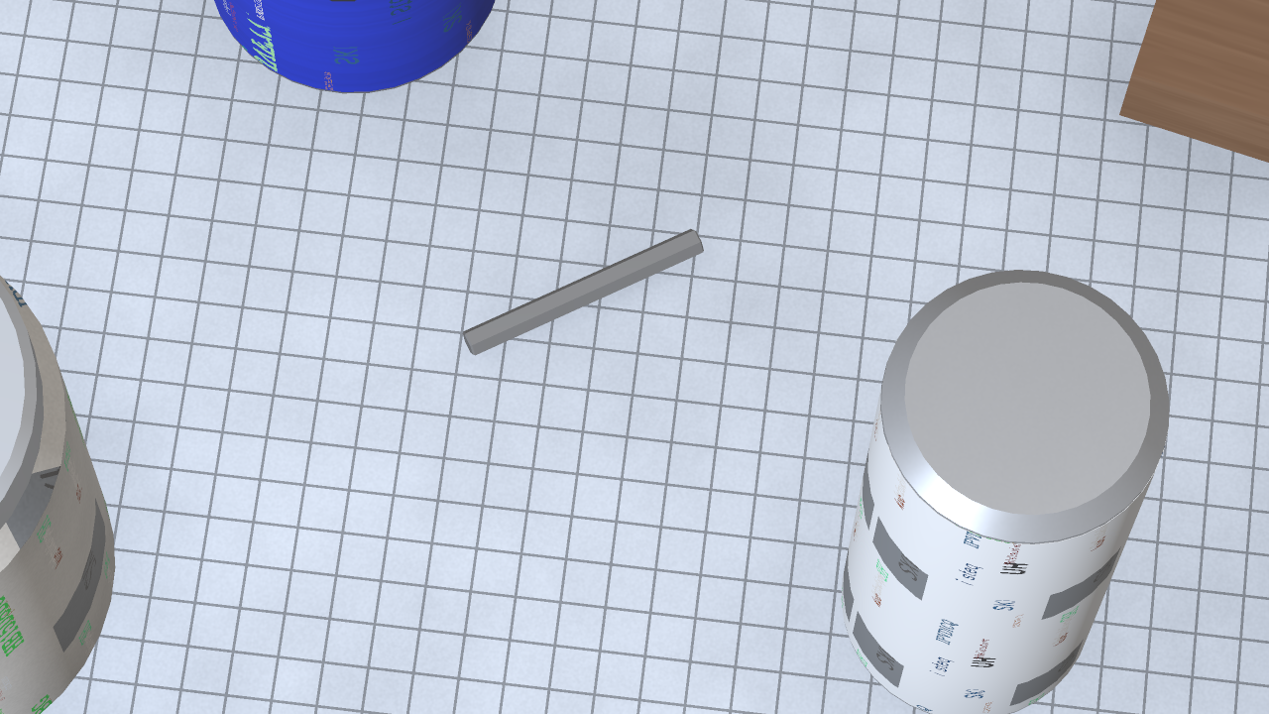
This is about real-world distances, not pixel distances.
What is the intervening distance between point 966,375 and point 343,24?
0.189 meters

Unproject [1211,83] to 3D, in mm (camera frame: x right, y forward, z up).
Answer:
(125, 920, 59)

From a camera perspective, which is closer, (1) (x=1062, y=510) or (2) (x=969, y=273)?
(1) (x=1062, y=510)

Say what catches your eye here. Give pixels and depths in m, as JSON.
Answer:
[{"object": "can", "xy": [999, 490], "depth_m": 0.771}]

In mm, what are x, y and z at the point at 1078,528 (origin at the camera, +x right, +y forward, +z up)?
(80, 772, -31)

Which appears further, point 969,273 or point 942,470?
point 969,273

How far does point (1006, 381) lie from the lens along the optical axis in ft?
2.554

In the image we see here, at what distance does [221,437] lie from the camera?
0.914 metres

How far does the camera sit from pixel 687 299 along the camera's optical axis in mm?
926

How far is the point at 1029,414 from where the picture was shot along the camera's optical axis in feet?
2.547

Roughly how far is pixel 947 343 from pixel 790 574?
13.6 centimetres

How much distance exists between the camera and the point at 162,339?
0.922 m

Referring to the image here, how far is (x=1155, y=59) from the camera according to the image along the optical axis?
92.2 centimetres

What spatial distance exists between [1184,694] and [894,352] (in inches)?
5.94

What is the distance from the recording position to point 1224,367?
3.026 ft

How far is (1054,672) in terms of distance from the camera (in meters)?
0.876

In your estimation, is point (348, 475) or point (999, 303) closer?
point (999, 303)

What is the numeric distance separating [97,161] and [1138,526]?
0.241 m
